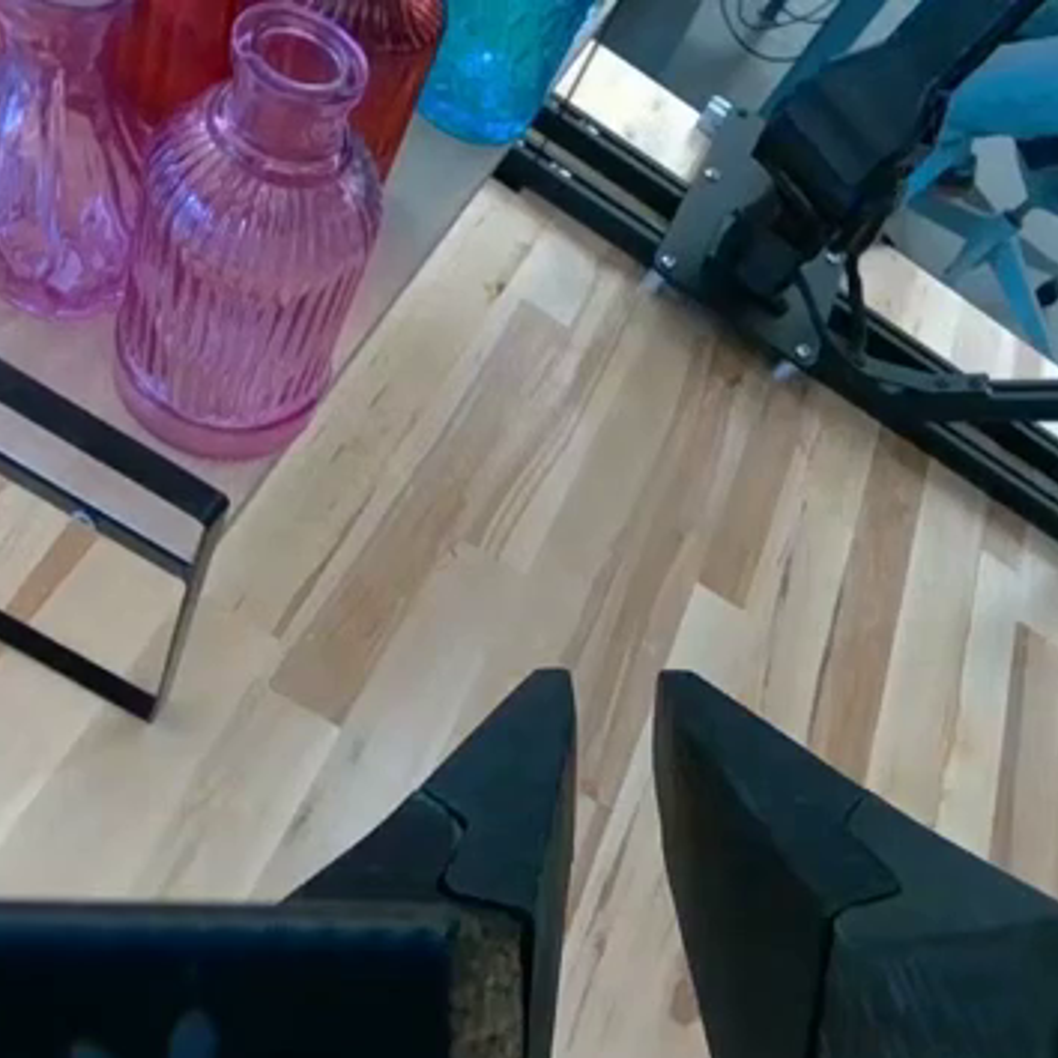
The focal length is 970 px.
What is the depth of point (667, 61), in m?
2.226
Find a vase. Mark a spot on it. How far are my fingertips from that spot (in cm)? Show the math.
Where the fingertips would meet: pixel (628, 715), depth ≈ 11.0 cm
Vase: pixel (264, 180), depth ≈ 22.7 cm
Forward = object depth − fingertip depth = 22.7 − 11.0 = 11.7 cm
Right of the fingertips ≈ -7.5 cm
Down from the fingertips ≈ -10.5 cm
Total distance = √(forward² + right² + down²) = √(11.7² + (-7.5)² + (-10.5)²) = 17.4 cm
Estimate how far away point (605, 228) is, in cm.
64.2
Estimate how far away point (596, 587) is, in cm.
52.1
